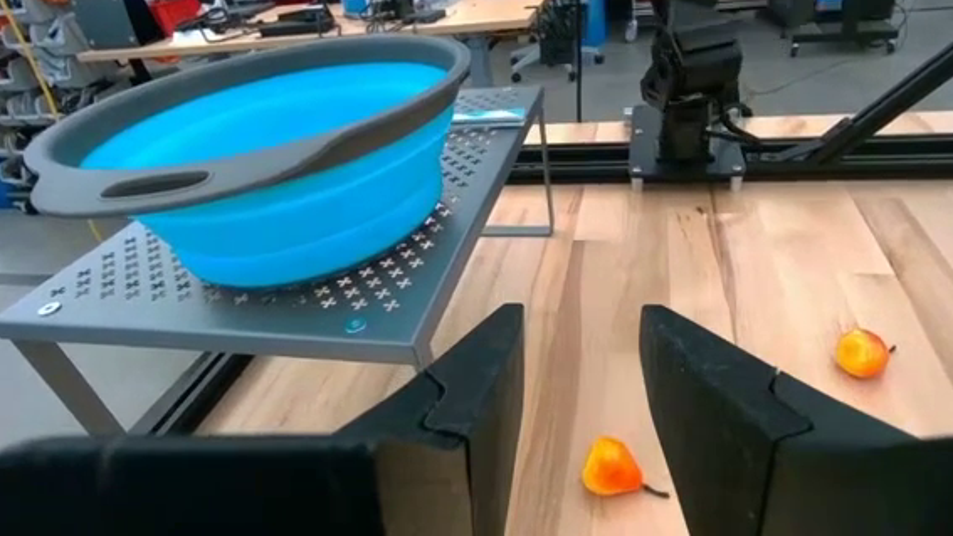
true width of the tiny pear-shaped orange fruit at (x=610, y=471):
3.1 cm
true distance the blue bowl at (x=271, y=163) to the tiny orange-red fruit at (x=861, y=357):
36.9 cm
sensor-to-tiny orange-red fruit at (x=861, y=357) distance:
36.1 cm
range to the blue bowl:
18.4 cm
